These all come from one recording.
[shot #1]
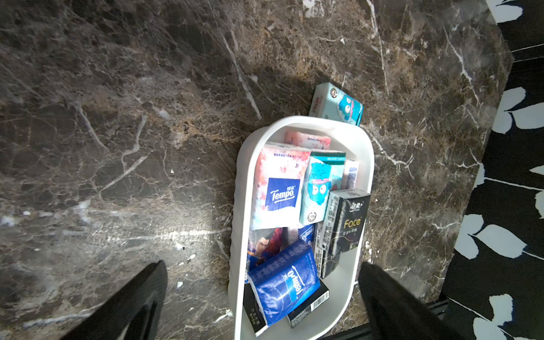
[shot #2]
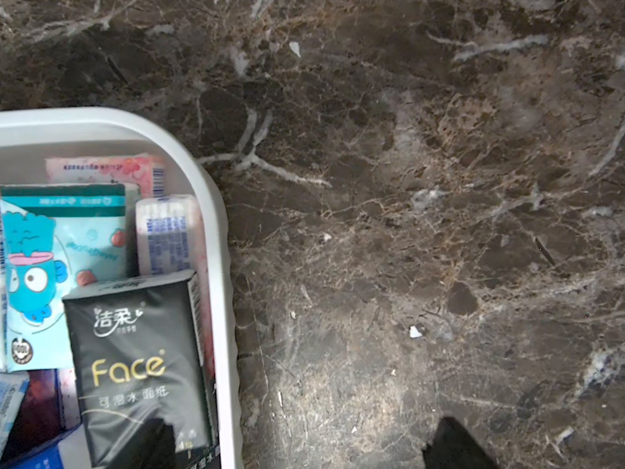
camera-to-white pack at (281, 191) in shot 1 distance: 173 millimetres.
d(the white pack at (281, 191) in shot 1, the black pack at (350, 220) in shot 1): 87 millimetres.
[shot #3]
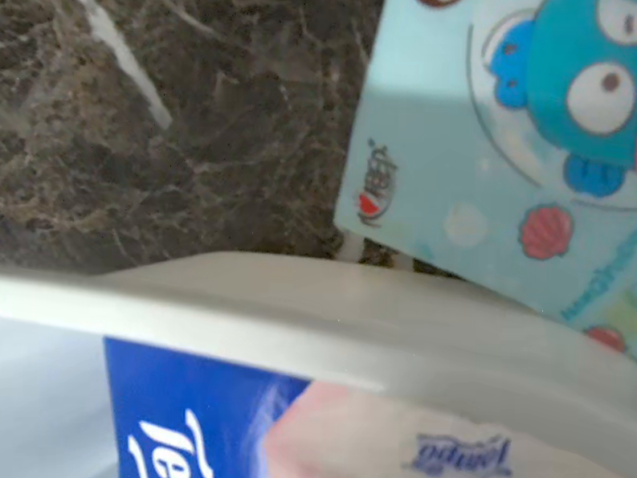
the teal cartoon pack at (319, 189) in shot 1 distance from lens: 194 millimetres.
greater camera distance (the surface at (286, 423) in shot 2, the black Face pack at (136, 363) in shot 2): The surface at (286, 423) in shot 2.
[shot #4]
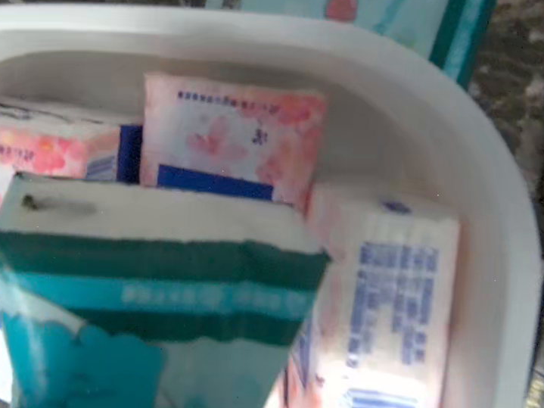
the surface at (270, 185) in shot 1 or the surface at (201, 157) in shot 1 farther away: The surface at (201, 157) in shot 1.
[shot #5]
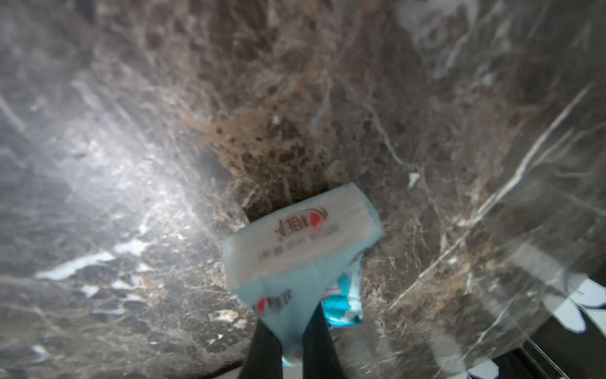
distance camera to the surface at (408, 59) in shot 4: 111 millimetres.
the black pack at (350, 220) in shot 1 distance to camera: 201 millimetres.
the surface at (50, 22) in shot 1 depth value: 134 millimetres.
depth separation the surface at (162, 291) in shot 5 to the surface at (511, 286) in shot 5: 130 millimetres.
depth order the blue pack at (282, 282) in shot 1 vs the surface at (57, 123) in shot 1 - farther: The blue pack at (282, 282) in shot 1.
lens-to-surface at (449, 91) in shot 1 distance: 412 millimetres.
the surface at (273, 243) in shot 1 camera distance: 220 millimetres.
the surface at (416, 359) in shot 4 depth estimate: 131 millimetres.
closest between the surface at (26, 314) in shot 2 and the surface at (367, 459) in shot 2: The surface at (26, 314) in shot 2.
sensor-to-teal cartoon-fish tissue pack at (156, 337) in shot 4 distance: 66 millimetres.
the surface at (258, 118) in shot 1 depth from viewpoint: 219 millimetres.
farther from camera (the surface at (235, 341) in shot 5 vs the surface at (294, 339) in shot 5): The surface at (235, 341) in shot 5.
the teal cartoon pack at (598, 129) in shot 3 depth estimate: 74 millimetres.
